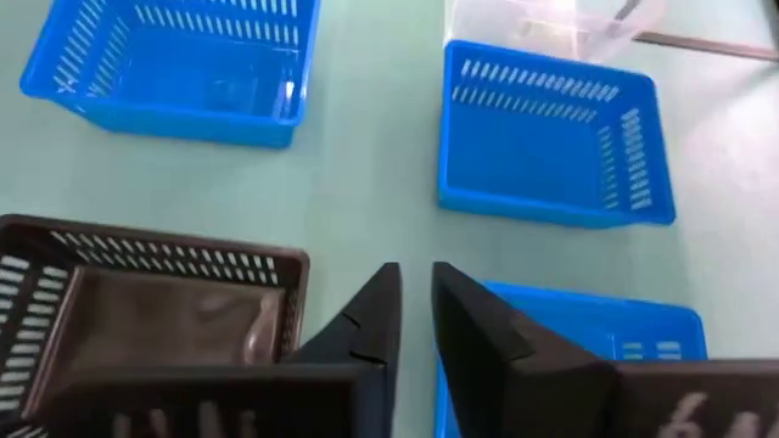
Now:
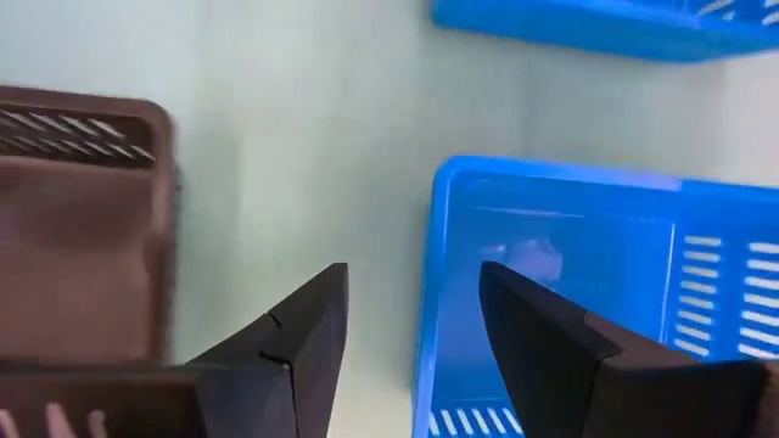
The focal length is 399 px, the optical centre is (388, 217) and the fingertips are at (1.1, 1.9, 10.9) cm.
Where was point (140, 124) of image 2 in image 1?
[294, 261]
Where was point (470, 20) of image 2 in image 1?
[461, 206]
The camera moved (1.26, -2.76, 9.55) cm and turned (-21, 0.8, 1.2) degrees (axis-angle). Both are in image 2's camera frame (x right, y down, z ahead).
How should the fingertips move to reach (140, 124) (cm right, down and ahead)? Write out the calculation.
Match in image 1: (294, 261)
Lens distortion: small
With the camera's turn undone = (294, 261) rotated by (21, -0.8, -1.2) degrees = (285, 114)
Parallax in x = 285 - 140 = 145 px
Pixels from centre = 285 - 388 = -103 px
Depth = (focal length * move right - pixels from centre * move ahead) / parallax = (399 * 1.26 - (-103) * 9.55) / 145 = (502.74 - (-983.65)) / 145 = 1486.39 / 145 = 10.3 cm
Right of the camera = (x - centre x) * depth / focal length = (140 - 388) * 10.3 / 399 = -6.4 cm
Down from the camera = (y - centre y) * depth / focal length = (124 - 217) * 10.3 / 399 = -2.4 cm
Offset = (right, down, depth) - fingertips = (-6.4, -2.4, 10.3) - (1.1, 1.9, 10.9) = (-7.5, -4.3, -0.6) cm
Is that point where the fingertips would close? no
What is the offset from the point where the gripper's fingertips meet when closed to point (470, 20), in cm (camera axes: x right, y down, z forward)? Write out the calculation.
Match in image 1: (461, 206)
Lens distortion: small
With the camera's turn undone = (461, 206) rotated by (21, -0.8, -1.2) degrees = (459, 50)
Parallax in y = 50 - 20 = 30 px
Pixels from centre = 50 - 217 = -167 px
Depth = (focal length * move down - pixels from centre * move ahead) / parallax = (399 * (-2.76) - (-167) * 9.55) / 30 = (-1101.24 - (-1594.85)) / 30 = 493.61 / 30 = 16.5 cm
Right of the camera = (x - centre x) * depth / focal length = (470 - 388) * 16.5 / 399 = 3.4 cm
Down from the camera = (y - centre y) * depth / focal length = (20 - 217) * 16.5 / 399 = -8.1 cm
Offset = (right, down, depth) - fingertips = (3.4, -8.1, 16.5) - (1.1, 1.9, 10.9) = (2.3, -10.0, 5.6) cm
Is that point where the fingertips would close? no
